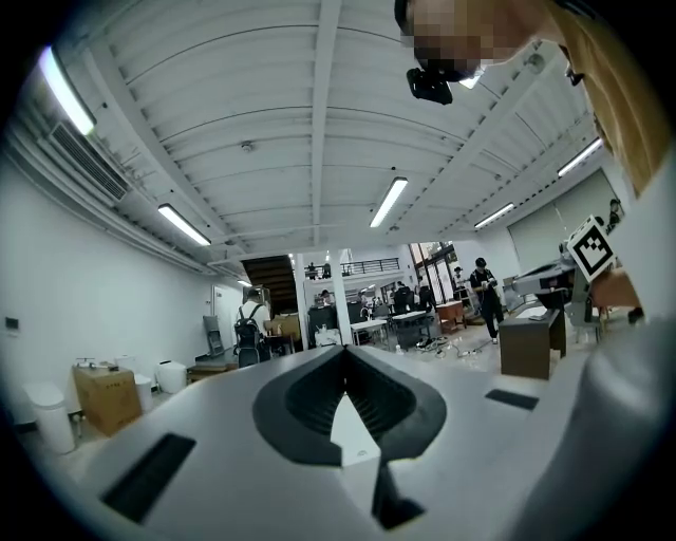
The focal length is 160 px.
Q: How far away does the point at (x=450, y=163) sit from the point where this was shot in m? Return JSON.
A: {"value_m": 1.63}
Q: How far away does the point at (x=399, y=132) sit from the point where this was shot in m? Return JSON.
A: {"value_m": 1.28}
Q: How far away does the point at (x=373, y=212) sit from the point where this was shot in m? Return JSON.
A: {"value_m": 2.64}
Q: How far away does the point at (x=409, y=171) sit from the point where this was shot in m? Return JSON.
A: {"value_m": 1.83}
